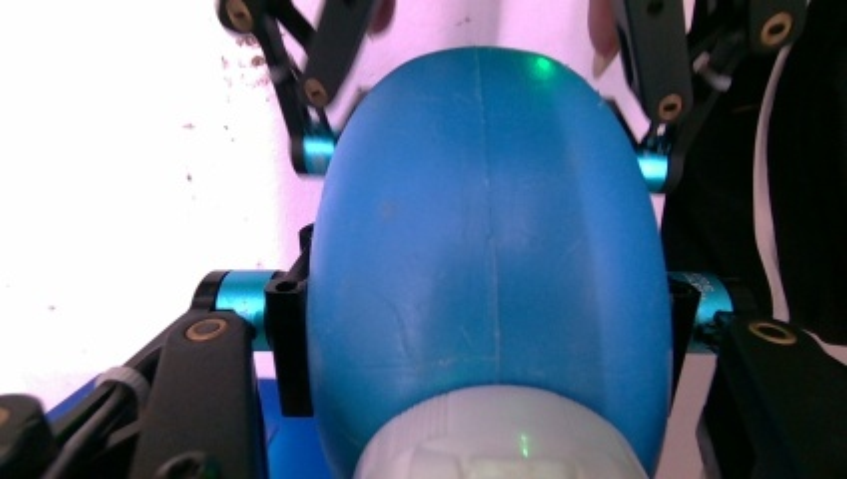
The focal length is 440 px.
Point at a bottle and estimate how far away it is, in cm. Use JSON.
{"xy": [488, 250], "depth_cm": 6.5}
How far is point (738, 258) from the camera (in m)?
0.36
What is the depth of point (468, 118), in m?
0.07
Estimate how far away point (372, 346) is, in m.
0.06
